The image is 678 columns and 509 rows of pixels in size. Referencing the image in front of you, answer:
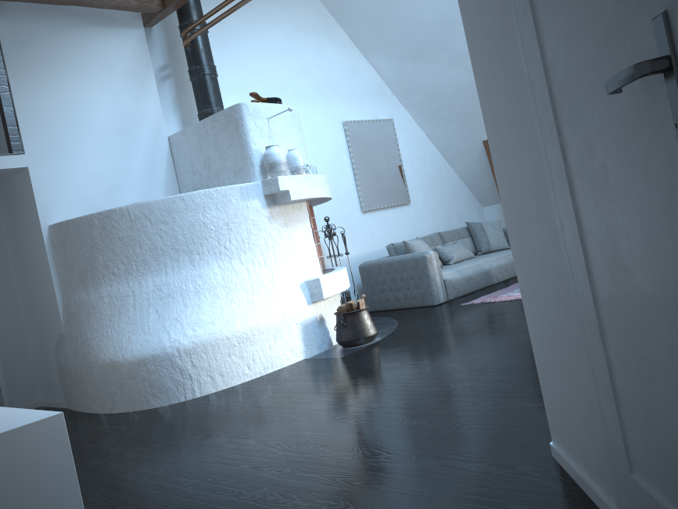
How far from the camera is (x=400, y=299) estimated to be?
799cm

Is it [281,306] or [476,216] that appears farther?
[476,216]

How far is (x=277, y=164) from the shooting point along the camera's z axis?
600cm

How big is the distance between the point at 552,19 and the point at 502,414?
2.11 metres

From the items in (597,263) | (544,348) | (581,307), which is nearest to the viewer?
(597,263)

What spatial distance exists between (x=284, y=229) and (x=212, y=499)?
3.47 metres

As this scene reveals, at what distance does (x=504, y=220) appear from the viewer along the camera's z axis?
1055cm

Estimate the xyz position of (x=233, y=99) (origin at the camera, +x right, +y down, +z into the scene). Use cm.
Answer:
(-118, -173, 773)

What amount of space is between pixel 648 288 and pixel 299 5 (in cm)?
800

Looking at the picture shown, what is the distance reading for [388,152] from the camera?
936cm

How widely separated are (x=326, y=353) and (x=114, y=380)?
1.79 meters

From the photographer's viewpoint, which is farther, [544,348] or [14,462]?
[14,462]

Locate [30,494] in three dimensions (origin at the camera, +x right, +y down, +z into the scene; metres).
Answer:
(-1.21, 0.94, 2.73)

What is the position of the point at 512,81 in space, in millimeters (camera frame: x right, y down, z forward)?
(520, -518, 2065)

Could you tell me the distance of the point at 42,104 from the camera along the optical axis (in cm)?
606

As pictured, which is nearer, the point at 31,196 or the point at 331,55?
the point at 31,196

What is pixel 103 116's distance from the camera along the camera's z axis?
644 centimetres

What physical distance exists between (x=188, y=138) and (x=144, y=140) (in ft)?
1.47

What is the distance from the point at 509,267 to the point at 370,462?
615 centimetres

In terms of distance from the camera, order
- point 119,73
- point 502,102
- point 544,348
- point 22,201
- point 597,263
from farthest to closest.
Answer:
1. point 119,73
2. point 22,201
3. point 544,348
4. point 502,102
5. point 597,263

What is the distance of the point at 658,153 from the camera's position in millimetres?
1198

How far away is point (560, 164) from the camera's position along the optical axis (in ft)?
5.73

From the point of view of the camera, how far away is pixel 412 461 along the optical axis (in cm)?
287
